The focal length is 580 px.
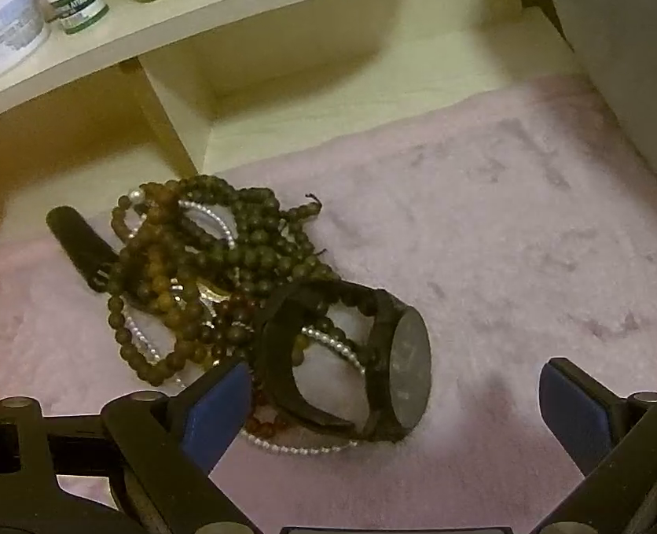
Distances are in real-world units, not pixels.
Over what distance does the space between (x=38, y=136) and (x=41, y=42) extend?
126 millimetres

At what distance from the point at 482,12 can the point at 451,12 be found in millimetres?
22

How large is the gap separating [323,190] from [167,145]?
104mm

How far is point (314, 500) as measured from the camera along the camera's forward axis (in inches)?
7.73

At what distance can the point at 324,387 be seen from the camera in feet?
0.740

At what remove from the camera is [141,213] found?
0.326 m

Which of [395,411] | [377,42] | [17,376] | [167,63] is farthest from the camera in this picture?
[377,42]

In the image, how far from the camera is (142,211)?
1.064 ft

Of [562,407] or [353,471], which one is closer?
[562,407]

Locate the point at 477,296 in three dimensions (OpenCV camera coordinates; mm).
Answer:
(59, 12, 229)

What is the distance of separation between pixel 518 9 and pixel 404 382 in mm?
292

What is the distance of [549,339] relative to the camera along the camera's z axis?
207 mm

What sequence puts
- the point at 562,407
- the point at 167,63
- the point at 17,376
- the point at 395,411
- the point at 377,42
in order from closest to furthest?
1. the point at 562,407
2. the point at 395,411
3. the point at 17,376
4. the point at 167,63
5. the point at 377,42

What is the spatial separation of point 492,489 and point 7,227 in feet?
1.200

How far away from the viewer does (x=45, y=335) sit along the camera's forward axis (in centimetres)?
29.2

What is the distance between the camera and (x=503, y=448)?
18.8 centimetres

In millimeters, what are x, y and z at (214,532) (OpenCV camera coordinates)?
(-13, 30, 62)

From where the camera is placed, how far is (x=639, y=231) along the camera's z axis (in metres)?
0.223

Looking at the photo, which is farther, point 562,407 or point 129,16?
point 129,16

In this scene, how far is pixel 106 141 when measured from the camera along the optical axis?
1.368 ft

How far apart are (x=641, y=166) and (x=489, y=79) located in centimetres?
11.9

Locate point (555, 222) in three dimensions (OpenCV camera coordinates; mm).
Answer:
(97, -18, 240)
